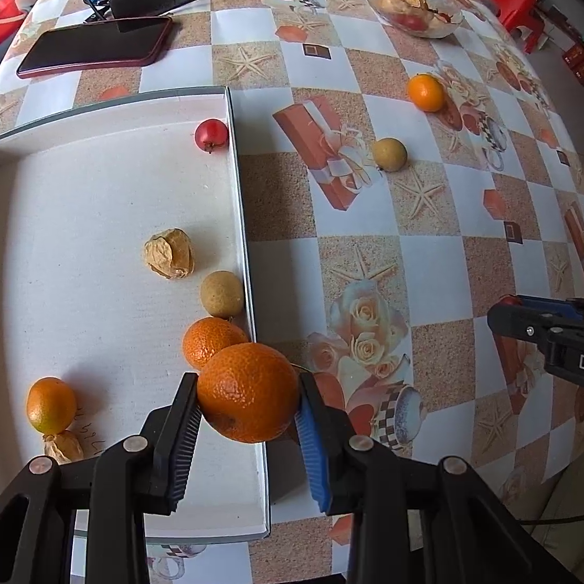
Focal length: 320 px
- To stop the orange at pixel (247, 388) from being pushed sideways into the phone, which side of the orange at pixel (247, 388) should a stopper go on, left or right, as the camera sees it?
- Left
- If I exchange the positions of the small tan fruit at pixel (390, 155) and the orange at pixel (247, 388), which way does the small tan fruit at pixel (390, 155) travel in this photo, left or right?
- Left
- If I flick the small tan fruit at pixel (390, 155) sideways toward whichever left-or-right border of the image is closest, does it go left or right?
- Right
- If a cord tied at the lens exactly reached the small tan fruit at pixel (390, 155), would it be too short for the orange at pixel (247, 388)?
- No
